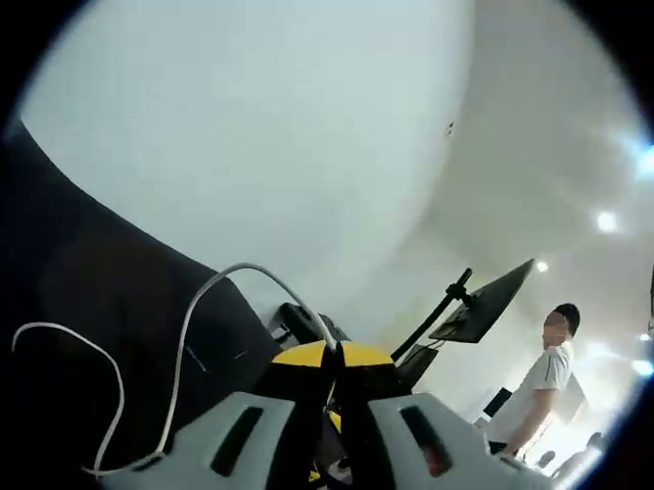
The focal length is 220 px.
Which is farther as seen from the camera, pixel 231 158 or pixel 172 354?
pixel 231 158

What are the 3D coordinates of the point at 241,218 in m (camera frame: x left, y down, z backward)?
(0.259, -0.075, -0.583)

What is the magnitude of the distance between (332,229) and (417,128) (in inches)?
27.14

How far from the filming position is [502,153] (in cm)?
117.1

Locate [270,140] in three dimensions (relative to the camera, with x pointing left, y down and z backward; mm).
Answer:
(151, -258, -473)

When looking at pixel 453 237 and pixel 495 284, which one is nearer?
pixel 495 284

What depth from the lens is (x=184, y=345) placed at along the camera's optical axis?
24.8 cm

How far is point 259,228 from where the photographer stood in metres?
0.667

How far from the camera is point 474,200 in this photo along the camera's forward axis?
1756 mm

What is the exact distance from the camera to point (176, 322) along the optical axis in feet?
0.892

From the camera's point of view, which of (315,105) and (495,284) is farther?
(495,284)

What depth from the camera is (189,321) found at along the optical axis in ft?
1.017

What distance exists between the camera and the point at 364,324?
2.275m

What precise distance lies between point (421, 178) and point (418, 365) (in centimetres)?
129.1

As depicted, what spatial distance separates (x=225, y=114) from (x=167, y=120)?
126 mm

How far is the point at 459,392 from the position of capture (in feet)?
5.599

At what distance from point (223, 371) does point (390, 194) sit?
1223mm
